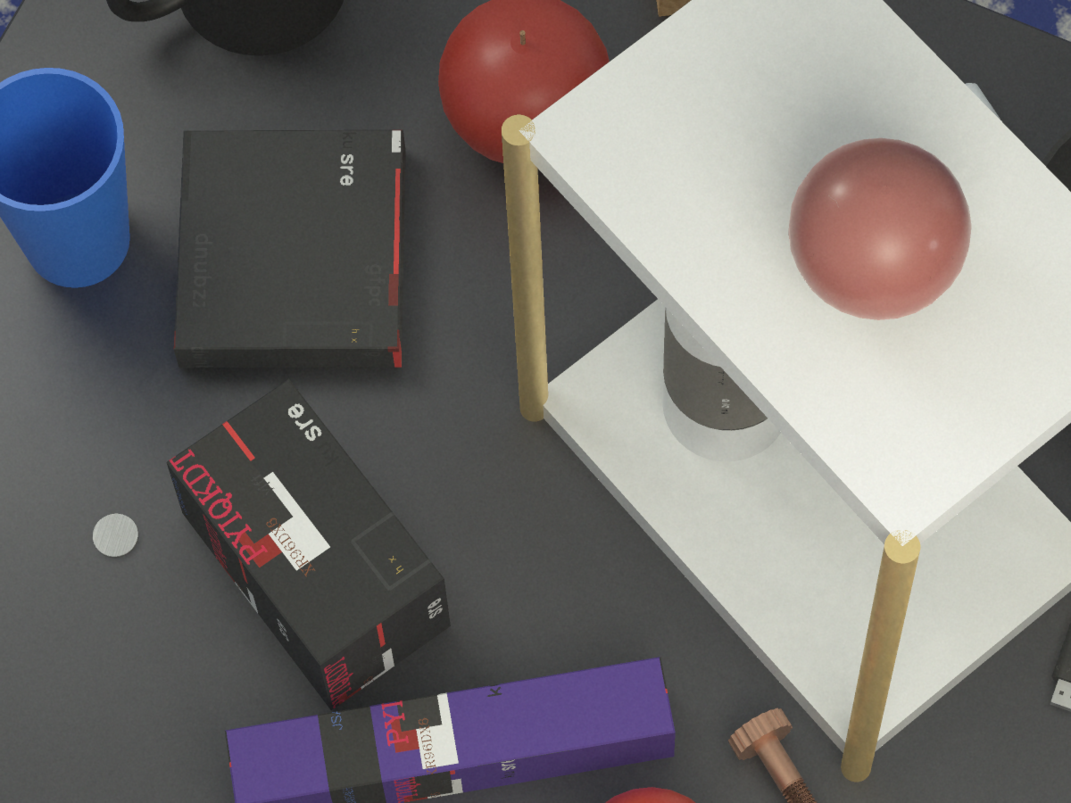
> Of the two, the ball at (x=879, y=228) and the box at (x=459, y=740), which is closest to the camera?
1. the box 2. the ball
2. the ball
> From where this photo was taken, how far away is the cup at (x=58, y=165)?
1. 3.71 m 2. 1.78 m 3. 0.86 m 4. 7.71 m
2. 1.78 m
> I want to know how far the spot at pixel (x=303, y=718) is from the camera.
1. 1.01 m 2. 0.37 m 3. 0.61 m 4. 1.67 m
4. 1.67 m
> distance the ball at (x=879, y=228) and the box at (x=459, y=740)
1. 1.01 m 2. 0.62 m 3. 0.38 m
3. 0.38 m
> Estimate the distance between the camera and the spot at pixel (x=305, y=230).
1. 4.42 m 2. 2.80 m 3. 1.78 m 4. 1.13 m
3. 1.78 m
